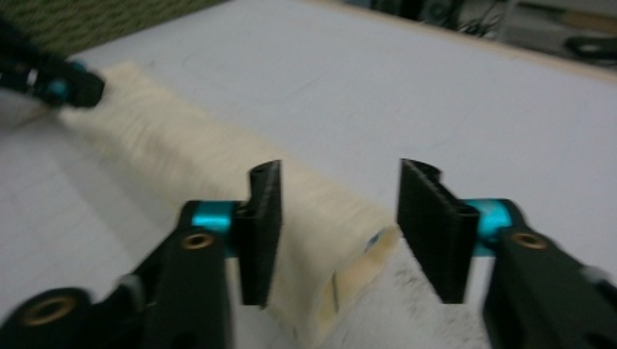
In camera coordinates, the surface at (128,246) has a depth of 7.1 inches.
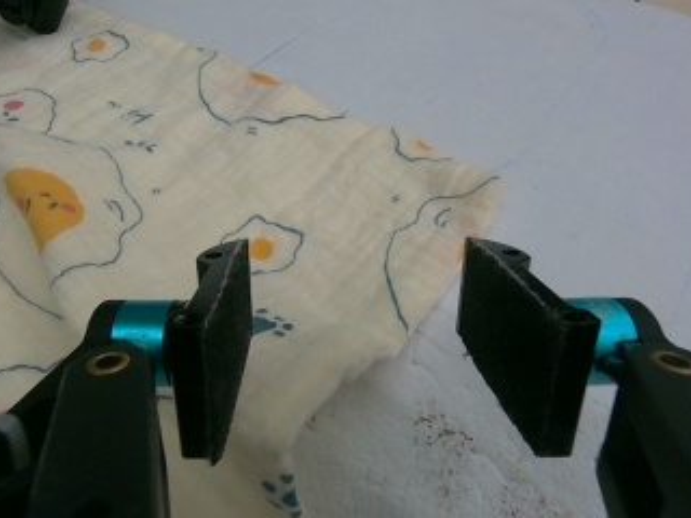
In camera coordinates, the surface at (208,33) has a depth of 10.0 inches.
